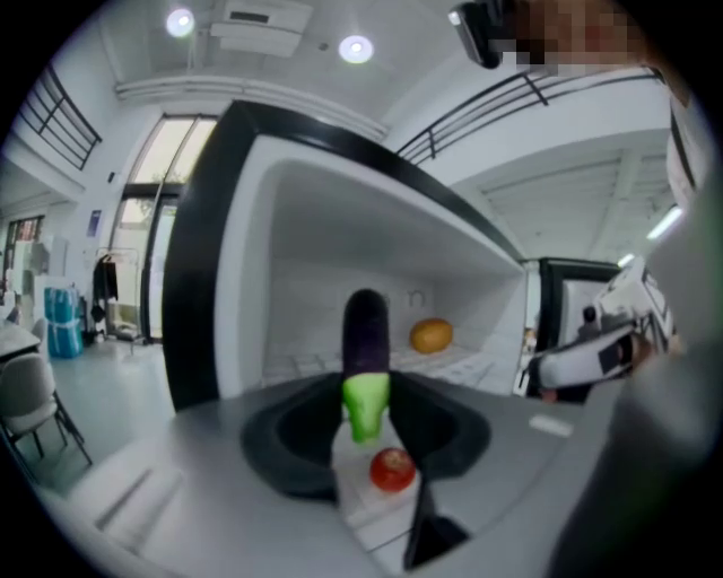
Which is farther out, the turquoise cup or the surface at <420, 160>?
Turquoise cup not visible
What's the z-distance of the dark purple eggplant from the camera?
105 mm
Find the distance between the surface at <406, 251> and the camera.
185 mm
